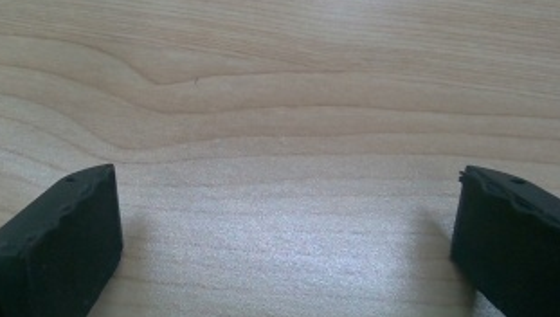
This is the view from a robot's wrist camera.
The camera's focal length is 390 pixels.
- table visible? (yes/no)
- Yes
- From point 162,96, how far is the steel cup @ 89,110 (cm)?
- I can't tell, because I don't see any steel cup.
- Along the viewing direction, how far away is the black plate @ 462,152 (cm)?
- This photo doesn't show any black plate.
